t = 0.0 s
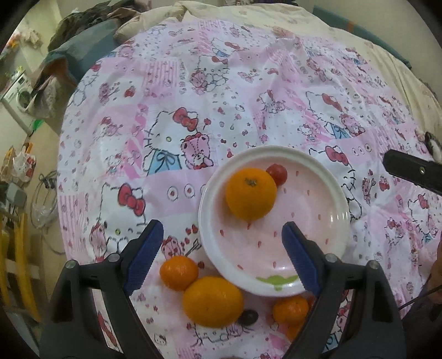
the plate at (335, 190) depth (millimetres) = 204
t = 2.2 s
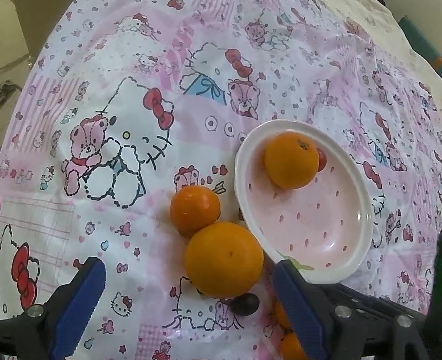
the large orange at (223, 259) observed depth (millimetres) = 173
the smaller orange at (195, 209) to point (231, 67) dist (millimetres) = 221
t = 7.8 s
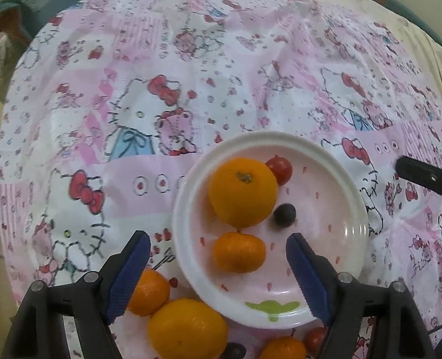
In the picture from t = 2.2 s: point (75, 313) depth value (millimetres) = 66
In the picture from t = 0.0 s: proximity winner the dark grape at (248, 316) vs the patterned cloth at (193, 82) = dark grape
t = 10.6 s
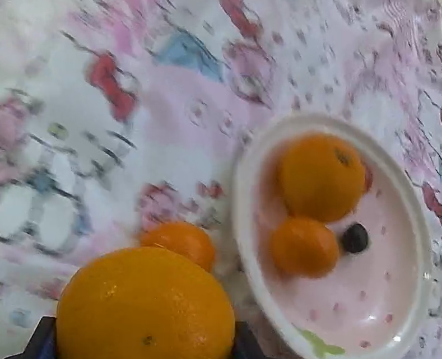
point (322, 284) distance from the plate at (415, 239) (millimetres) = 112
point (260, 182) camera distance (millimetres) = 233
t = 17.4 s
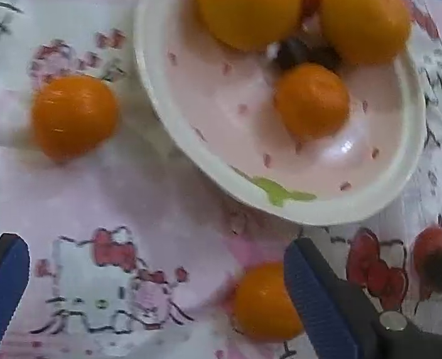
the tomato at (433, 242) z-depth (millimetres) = 191
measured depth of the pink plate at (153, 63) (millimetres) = 192
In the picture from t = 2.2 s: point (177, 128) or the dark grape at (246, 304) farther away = point (177, 128)
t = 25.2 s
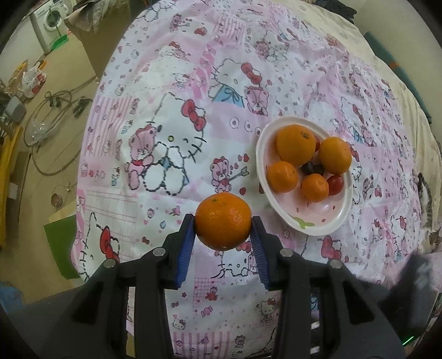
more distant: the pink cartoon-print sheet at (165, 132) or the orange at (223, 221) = pink cartoon-print sheet
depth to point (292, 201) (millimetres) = 238
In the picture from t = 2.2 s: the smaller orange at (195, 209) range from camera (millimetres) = 193
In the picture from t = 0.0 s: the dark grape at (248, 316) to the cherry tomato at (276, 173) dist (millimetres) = 188
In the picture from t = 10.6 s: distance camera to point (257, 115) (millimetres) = 260
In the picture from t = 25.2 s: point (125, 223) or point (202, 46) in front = point (125, 223)
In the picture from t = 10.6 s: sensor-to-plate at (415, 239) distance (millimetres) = 274
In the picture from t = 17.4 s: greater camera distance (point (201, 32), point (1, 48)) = point (201, 32)
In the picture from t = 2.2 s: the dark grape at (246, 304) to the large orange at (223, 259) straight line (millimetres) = 65
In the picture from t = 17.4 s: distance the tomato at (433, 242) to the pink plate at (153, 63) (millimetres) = 181
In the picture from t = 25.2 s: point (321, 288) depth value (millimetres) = 60
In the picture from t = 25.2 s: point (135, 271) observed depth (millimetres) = 65
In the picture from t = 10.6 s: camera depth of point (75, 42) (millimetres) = 196
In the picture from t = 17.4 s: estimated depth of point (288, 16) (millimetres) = 206
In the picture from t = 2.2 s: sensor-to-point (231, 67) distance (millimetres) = 314
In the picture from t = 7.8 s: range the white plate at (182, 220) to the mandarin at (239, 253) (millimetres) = 58
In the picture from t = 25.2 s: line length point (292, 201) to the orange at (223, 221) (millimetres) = 170
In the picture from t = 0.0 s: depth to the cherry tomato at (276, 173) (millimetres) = 217
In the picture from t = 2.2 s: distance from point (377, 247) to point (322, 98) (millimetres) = 244
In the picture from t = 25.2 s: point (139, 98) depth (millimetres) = 215
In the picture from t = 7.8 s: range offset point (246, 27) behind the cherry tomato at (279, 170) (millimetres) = 121
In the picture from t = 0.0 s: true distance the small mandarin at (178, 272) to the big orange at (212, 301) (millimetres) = 46
